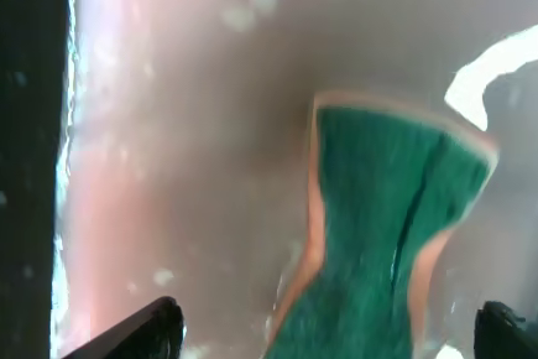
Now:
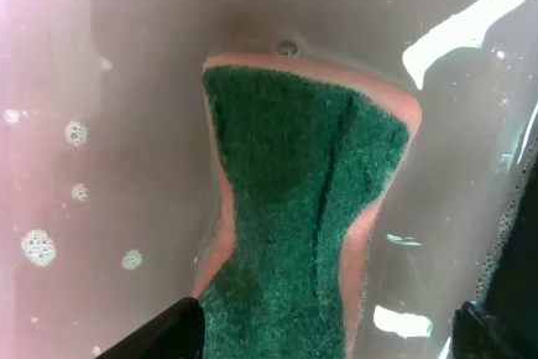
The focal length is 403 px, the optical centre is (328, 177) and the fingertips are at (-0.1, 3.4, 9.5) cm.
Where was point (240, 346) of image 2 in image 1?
[326, 350]
